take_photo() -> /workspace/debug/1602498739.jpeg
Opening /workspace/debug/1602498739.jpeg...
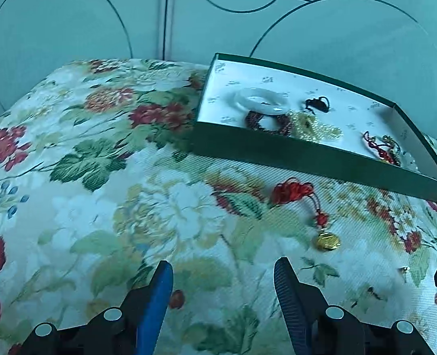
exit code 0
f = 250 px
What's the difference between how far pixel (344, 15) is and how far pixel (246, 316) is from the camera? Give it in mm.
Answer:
195 millimetres
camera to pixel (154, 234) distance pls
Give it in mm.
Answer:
162 millimetres
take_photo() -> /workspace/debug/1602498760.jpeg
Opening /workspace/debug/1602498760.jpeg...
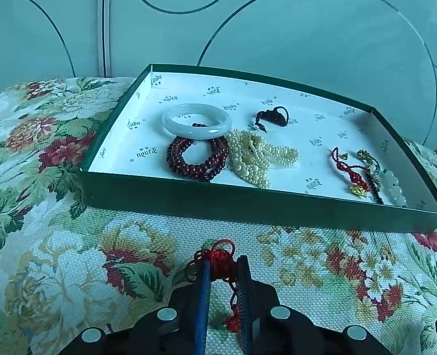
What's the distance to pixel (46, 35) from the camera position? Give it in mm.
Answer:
310 millimetres
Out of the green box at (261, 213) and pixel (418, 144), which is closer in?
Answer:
the green box at (261, 213)
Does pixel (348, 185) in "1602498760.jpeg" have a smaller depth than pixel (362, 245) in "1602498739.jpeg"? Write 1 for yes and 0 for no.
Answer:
0
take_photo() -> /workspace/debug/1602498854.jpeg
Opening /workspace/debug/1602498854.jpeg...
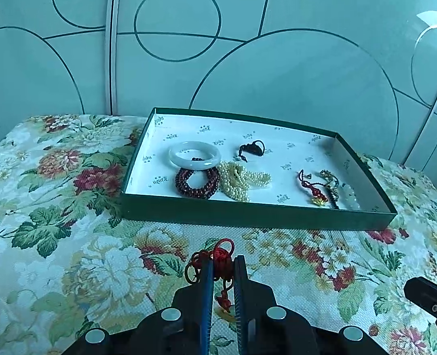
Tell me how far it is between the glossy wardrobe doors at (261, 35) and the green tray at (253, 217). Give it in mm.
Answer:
325 millimetres
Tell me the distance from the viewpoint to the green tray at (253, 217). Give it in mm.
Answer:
243 millimetres
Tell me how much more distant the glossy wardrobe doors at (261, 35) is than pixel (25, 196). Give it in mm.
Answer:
143 millimetres
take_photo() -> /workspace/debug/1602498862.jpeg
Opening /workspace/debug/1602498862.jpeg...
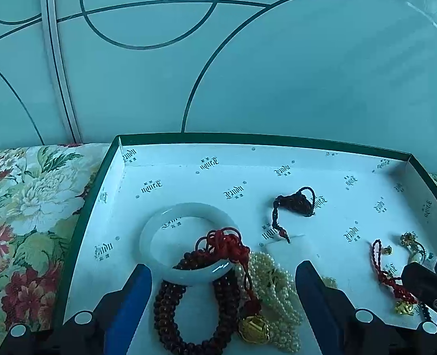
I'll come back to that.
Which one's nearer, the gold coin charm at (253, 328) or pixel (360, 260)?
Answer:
the gold coin charm at (253, 328)
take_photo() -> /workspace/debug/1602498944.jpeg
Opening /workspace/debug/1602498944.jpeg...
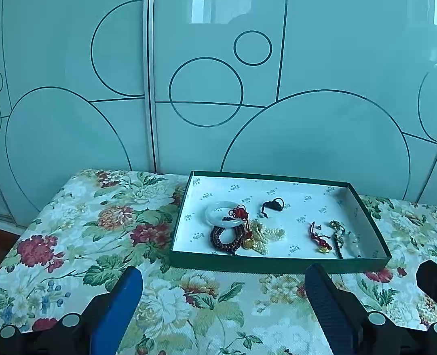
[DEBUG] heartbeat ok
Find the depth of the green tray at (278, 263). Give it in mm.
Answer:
304 millimetres
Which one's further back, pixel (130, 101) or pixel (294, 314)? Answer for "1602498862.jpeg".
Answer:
pixel (130, 101)
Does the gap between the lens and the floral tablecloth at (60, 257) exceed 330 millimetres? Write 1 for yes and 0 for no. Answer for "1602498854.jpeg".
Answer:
0
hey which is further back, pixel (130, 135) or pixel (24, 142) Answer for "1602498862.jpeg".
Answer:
pixel (24, 142)
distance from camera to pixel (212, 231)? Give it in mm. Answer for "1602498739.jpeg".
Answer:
169 millimetres
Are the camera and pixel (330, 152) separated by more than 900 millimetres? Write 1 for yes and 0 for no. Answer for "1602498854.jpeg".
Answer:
0
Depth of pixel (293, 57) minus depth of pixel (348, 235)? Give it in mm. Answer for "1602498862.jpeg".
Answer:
56 millimetres
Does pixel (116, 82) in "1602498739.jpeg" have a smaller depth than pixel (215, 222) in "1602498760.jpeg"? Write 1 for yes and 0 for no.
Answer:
0
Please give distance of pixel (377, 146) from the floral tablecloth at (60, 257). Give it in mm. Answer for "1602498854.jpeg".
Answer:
637 millimetres
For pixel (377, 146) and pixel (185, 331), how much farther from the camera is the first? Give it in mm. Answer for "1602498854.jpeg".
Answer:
438 millimetres
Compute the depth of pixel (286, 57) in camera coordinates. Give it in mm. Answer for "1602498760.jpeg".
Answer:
346 millimetres
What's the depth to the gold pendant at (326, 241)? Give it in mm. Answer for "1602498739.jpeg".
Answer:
169 millimetres
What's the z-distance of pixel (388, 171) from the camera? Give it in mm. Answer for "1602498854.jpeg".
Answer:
432 millimetres
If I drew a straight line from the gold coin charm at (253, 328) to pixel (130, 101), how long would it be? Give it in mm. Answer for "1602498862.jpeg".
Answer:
268 millimetres
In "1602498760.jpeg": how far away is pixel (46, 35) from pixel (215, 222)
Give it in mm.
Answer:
449 millimetres
